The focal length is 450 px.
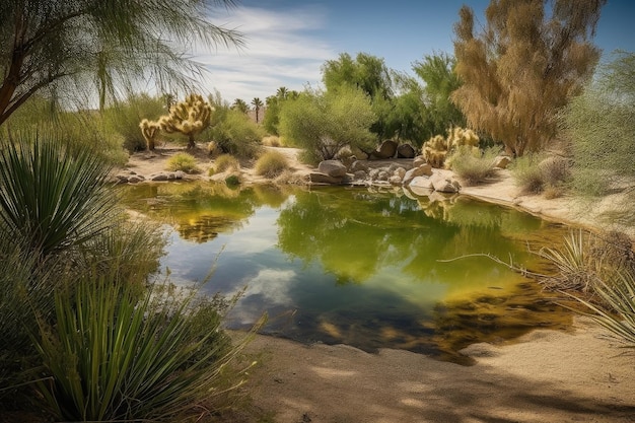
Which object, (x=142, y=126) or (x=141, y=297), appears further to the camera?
(x=142, y=126)

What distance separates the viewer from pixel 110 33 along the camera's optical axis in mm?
3941

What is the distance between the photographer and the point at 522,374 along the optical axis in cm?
455

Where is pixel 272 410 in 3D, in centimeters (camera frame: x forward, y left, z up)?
(331, 33, -147)

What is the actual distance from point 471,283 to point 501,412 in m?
5.13

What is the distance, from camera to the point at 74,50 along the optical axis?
425cm

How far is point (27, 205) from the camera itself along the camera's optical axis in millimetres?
4074

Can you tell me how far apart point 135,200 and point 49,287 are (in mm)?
13203

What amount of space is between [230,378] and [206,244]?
26.3ft

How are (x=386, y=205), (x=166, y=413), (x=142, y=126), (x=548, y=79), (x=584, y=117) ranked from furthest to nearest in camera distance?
(x=142, y=126), (x=548, y=79), (x=386, y=205), (x=584, y=117), (x=166, y=413)

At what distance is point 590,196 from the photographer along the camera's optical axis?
307 inches

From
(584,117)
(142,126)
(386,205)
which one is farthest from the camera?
(142,126)

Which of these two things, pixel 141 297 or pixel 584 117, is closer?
pixel 141 297

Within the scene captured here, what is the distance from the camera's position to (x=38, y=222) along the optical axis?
162 inches

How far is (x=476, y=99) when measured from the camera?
75.1 feet

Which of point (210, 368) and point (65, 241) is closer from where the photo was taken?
point (210, 368)

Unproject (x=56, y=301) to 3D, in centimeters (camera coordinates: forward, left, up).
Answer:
(219, 128, -44)

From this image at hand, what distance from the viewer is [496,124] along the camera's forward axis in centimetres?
2227

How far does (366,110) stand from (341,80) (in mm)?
7130

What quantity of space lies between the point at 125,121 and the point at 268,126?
37650 mm

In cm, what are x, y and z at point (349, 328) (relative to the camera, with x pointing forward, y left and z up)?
(634, -45, -165)

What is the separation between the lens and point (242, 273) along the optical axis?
8602 millimetres

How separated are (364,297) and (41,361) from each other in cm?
566
